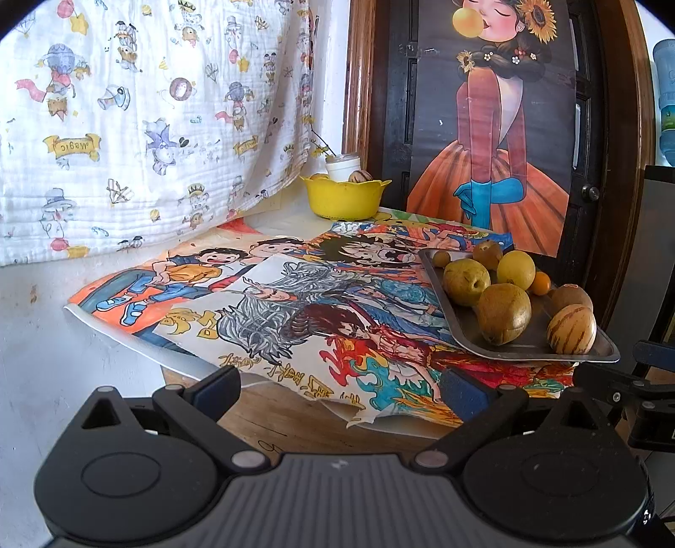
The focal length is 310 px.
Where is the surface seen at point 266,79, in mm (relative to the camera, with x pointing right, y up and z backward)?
(-132, 382, -456)

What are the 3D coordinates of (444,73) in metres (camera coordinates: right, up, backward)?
(0.354, 0.743, -0.826)

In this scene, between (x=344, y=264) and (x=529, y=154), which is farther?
(x=529, y=154)

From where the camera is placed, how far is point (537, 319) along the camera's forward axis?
306 millimetres

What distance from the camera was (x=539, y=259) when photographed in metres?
0.975

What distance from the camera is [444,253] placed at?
0.446 metres

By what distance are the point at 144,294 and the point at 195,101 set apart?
26.9cm

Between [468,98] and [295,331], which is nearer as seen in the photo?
[295,331]

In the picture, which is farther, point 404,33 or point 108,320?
point 404,33

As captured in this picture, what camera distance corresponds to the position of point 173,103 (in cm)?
30.6

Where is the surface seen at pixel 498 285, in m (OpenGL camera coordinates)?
(0.147, 0.007, -0.265)

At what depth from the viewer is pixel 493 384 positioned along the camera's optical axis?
0.211 metres

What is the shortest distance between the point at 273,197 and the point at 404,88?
25.56 inches

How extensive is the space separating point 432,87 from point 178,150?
0.895 metres

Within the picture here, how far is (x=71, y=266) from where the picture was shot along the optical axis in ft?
0.848

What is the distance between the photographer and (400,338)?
26.3cm

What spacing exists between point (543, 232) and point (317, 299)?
3.278ft

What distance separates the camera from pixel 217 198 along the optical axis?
44.4cm

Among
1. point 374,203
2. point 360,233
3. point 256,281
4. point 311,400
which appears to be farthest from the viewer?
point 374,203

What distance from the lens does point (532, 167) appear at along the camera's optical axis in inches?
34.06

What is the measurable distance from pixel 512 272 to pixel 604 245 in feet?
2.659

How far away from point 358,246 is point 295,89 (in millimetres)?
403

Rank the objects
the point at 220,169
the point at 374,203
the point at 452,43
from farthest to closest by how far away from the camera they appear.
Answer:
the point at 452,43, the point at 374,203, the point at 220,169
